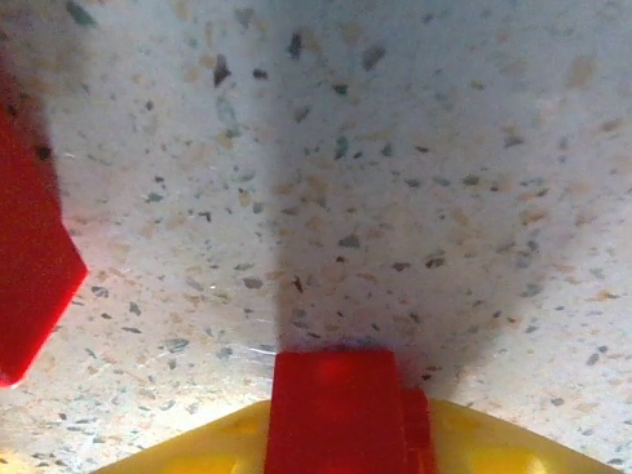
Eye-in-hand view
Q: I'm trying to tell which is farther from the camera, the spot at pixel (158, 194) or the spot at pixel (63, 443).
A: The spot at pixel (63, 443) sits farther back.
Q: I'm trying to tell which is farther from the camera, the spot at pixel (429, 264) or the spot at pixel (48, 457).
A: The spot at pixel (48, 457) sits farther back.
Q: The spot at pixel (569, 348) — depth?
A: It's roughly 8.1 cm from the lens.
Q: What distance separates the spot at pixel (562, 386) from the spot at pixel (63, 443)?
A: Somewhere around 10.1 cm.
Q: How far away from the viewer does the spot at pixel (562, 386) sit?
A: I'd estimate 8.8 cm.
Q: how far apart the spot at pixel (569, 348) and the spot at pixel (158, 194)
A: Looks like 6.9 cm.
Q: Find the distance between the spot at pixel (312, 218) and the camera.
A: I'd say 6.9 cm.
